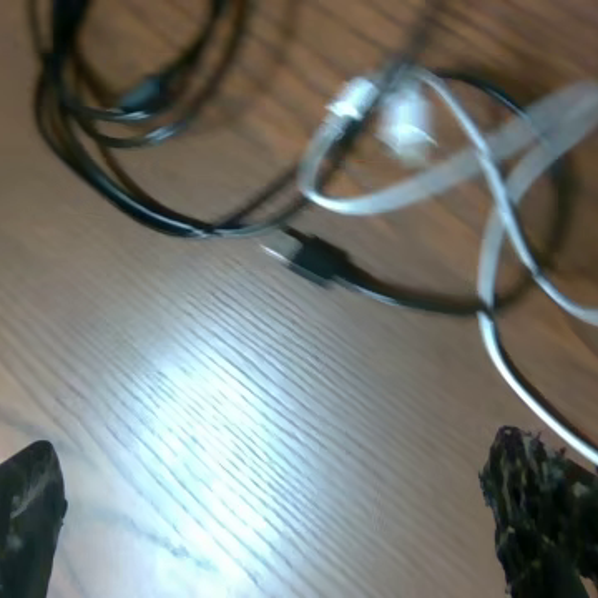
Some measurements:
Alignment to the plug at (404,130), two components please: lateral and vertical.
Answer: I'd say 5.8 centimeters right and 4.1 centimeters up.
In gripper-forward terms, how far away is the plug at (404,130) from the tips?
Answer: Roughly 15.8 centimeters.
